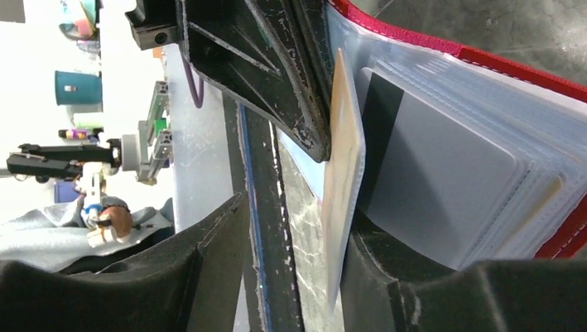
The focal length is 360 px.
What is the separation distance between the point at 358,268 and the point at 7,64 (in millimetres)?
3155

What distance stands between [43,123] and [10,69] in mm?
424

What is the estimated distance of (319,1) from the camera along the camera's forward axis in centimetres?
13.3

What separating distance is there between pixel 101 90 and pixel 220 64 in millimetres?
2765

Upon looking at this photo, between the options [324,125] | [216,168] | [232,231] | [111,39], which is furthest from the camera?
[111,39]

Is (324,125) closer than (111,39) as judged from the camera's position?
Yes

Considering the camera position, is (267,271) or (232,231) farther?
(267,271)

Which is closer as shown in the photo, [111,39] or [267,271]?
[267,271]

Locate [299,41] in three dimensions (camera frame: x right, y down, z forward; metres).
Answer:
(0.002, -0.046, 0.131)

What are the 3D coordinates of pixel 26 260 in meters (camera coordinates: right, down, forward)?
(-0.769, 0.271, 1.052)

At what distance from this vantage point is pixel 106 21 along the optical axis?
270.9cm

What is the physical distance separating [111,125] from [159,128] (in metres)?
1.873

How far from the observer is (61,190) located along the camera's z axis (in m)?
2.375

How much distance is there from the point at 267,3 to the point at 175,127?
671mm

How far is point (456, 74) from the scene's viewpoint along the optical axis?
108mm

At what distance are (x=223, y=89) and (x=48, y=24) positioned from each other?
3.207 metres

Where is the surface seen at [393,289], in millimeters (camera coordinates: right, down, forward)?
(14, 17, 50)

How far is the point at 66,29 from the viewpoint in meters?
2.788

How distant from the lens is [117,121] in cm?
253.6

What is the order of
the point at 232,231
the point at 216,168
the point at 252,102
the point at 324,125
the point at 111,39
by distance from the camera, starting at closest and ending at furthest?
the point at 232,231 → the point at 324,125 → the point at 252,102 → the point at 216,168 → the point at 111,39

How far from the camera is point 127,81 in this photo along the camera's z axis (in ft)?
8.629

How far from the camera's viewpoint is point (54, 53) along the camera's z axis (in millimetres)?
2615

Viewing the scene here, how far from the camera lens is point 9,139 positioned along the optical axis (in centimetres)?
239.0
